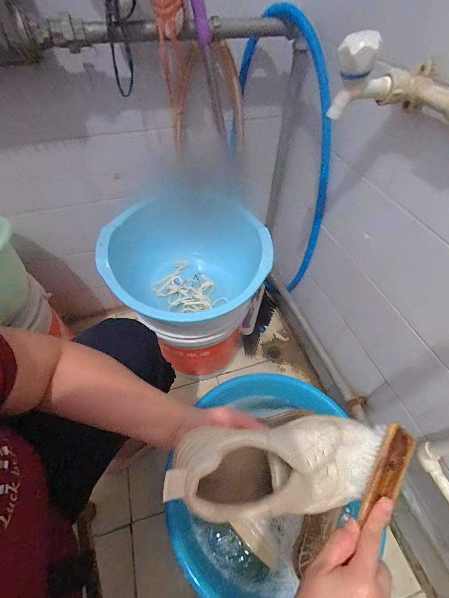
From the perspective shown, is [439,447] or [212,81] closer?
[439,447]

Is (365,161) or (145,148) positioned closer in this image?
(365,161)

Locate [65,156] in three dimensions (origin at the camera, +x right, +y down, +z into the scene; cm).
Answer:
(-36.2, -32.3, 61.4)

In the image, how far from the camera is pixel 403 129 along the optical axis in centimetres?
39.7

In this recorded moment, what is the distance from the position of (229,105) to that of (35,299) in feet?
2.093

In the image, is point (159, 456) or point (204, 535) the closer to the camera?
point (204, 535)

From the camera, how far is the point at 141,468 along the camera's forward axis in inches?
27.30

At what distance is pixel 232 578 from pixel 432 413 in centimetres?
50.3

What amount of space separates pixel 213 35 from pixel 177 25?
0.073 m

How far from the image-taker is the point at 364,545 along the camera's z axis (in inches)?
10.15

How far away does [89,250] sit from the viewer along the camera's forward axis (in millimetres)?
786

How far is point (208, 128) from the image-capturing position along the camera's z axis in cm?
63.9

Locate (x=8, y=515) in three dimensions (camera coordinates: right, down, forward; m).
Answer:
(-0.177, 0.177, 0.220)

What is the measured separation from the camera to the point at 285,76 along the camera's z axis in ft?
1.928

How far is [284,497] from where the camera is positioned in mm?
243

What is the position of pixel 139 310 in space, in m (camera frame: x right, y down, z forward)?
(-0.157, 0.022, 0.497)

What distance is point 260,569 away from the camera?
0.544 m

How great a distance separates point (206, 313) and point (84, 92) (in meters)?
0.480

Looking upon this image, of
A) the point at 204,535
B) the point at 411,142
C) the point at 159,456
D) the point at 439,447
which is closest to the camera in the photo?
the point at 411,142

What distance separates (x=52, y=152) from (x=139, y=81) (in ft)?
0.853

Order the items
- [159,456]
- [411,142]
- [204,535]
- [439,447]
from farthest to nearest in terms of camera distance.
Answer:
[159,456], [204,535], [439,447], [411,142]

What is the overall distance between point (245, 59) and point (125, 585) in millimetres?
1143
